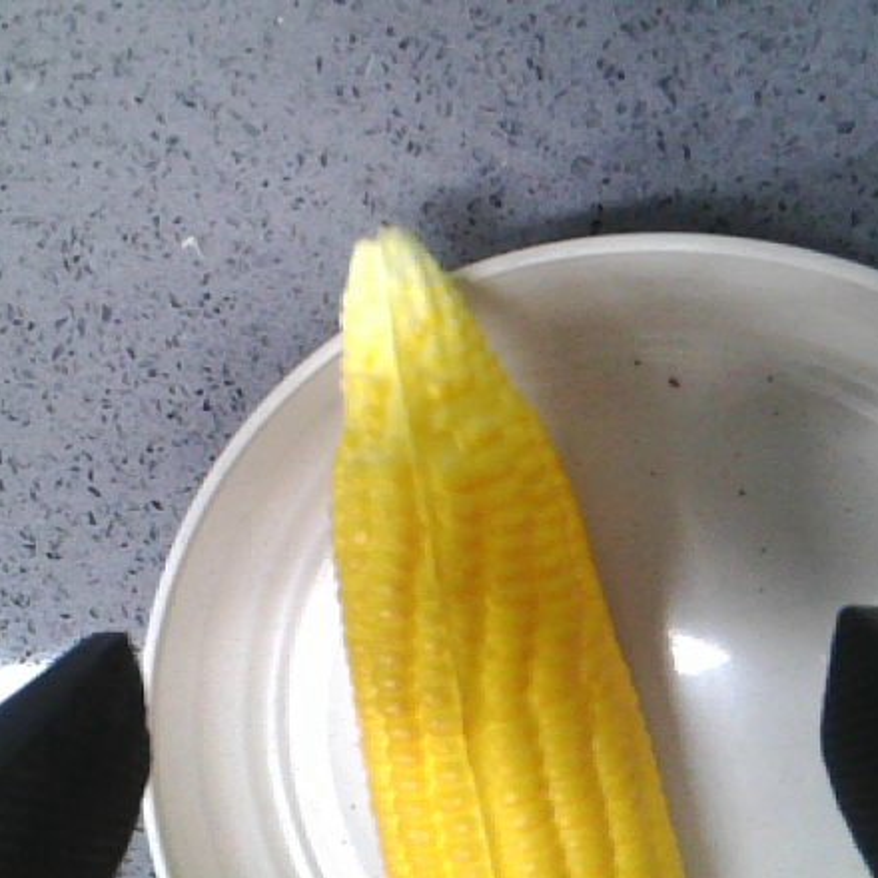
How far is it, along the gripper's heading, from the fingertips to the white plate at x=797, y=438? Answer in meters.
Around 0.065 m forward.

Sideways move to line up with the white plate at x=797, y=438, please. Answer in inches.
Around 2.3 in to the right.

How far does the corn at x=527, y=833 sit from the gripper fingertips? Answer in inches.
I'd put it at 1.9 in.

